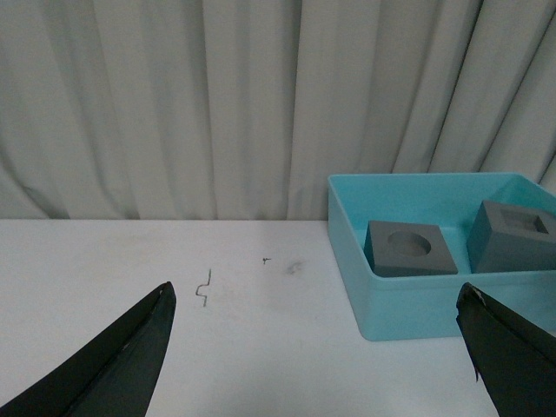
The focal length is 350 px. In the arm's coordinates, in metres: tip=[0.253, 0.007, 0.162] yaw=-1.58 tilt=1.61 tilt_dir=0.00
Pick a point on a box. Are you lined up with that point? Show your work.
Box: at (400, 307)
Spot straight below the gripper: below the image
Error right in the image ≈ 0.127 m
Error up in the image ≈ 0.195 m
Image right, in the arm's axes = (cos(yaw), sin(yaw)) = (cos(-1.58), sin(-1.58)) = (-0.009, -1.000)
Image up, in the arm's axes = (-sin(yaw), cos(yaw)) = (1.000, -0.009)
Move = error right × image right + error up × image up = 0.127 × (-0.009, -1.000) + 0.195 × (1.000, -0.009) = (0.194, -0.129) m
Target = tip + move = (0.253, 0.007) + (0.194, -0.129) = (0.447, -0.122) m
Distance to move = √(0.194² + (-0.129)²) = 0.233 m
Lined up (within 0.02 m)? 0.233 ≥ 0.02, so no
